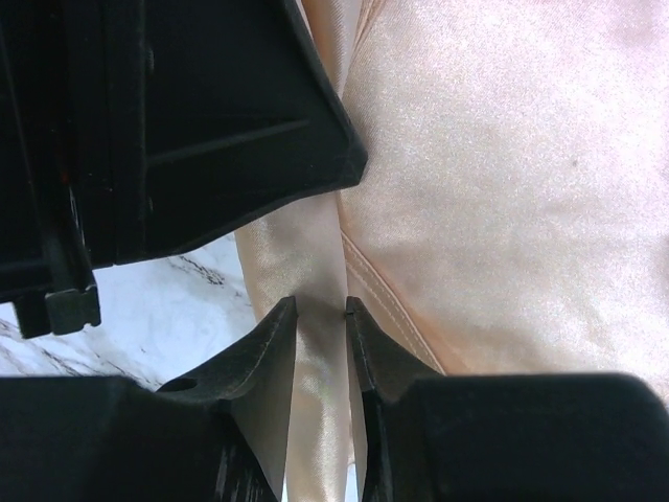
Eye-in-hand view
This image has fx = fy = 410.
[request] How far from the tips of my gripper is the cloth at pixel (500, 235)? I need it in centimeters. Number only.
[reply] 7.0
